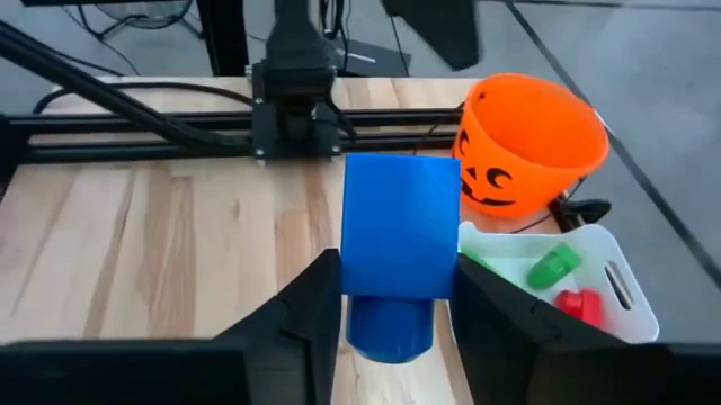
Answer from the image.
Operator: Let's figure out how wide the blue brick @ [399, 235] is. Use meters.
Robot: Around 0.030 m, I'd say.
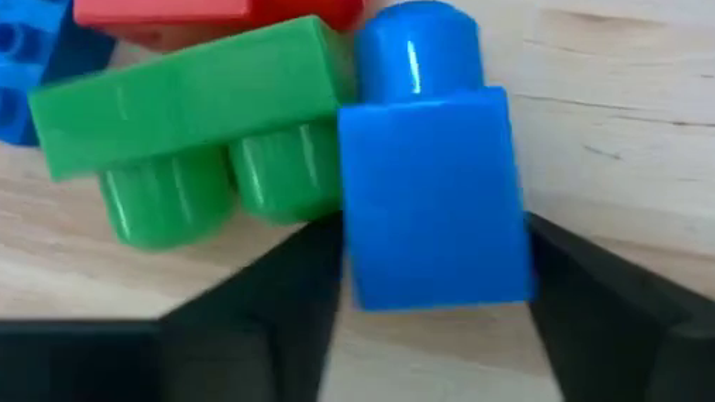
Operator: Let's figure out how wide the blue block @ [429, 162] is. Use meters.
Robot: Around 0.030 m, I'd say.
